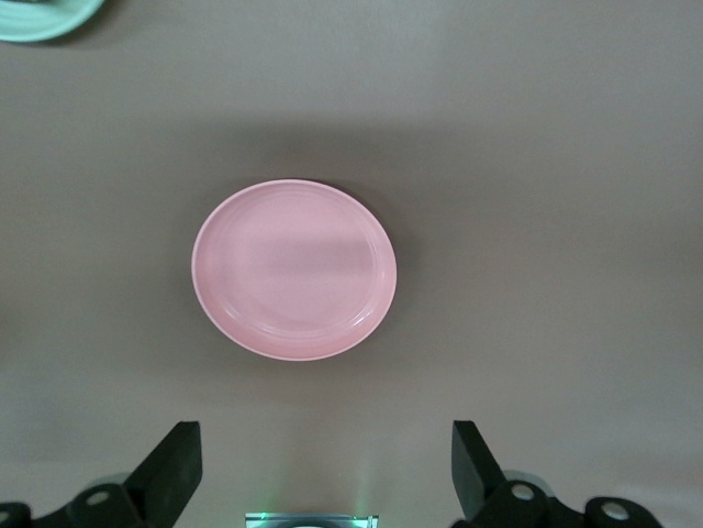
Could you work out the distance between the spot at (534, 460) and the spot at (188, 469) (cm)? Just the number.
58.3
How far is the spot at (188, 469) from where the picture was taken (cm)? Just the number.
13.9
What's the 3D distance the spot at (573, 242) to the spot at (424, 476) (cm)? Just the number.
37.8
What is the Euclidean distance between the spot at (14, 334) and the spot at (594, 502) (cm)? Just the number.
56.6
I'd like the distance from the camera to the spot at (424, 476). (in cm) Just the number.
59.6
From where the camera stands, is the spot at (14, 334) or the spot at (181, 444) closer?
spot at (181, 444)
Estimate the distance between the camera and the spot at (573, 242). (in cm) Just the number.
44.5
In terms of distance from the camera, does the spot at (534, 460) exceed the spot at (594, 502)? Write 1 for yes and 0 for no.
1
